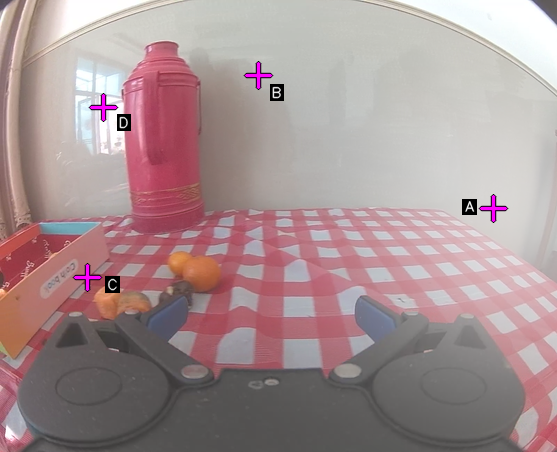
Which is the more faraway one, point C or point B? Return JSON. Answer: {"value": "point B"}
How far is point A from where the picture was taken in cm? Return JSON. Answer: {"value_cm": 59.1}
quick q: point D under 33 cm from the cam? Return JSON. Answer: {"value": false}
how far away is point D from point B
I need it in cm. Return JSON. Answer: {"value_cm": 39.1}
